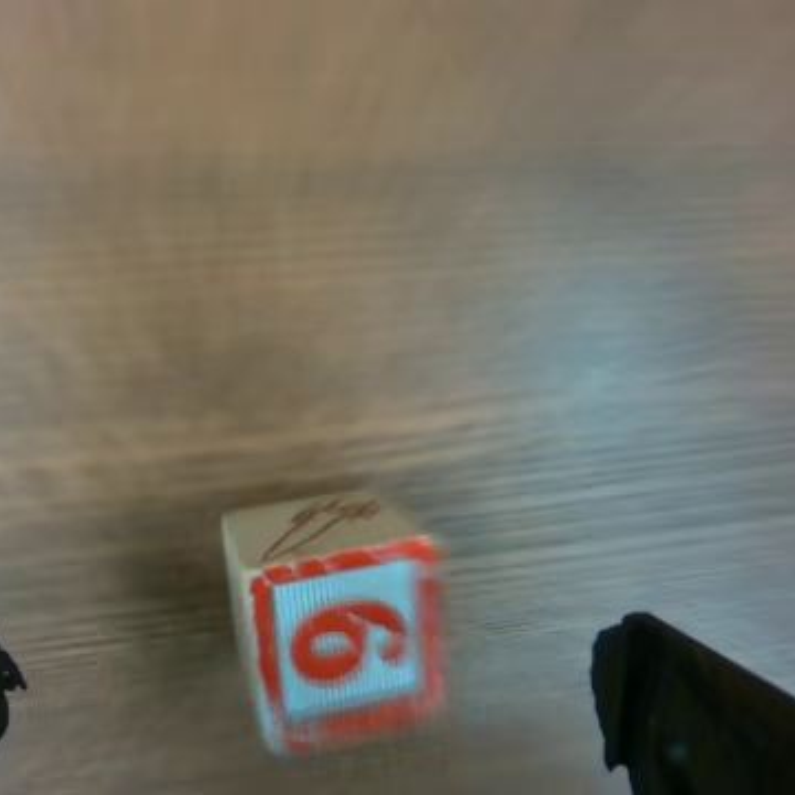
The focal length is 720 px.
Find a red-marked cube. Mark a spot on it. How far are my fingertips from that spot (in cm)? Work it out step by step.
Where the fingertips would meet: pixel (303, 653), depth ≈ 9.5 cm
Red-marked cube: pixel (332, 559), depth ≈ 10.9 cm
Ahead = object depth − fingertip depth = 10.9 − 9.5 = 1.4 cm
Right of the fingertips ≈ 0.4 cm
Down from the fingertips ≈ -0.9 cm
Total distance = √(ahead² + right² + down²) = √(1.4² + 0.4² + (-0.9)²) = 1.7 cm
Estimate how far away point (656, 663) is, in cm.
8.4
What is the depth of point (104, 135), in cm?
12.5
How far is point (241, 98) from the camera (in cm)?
12.9
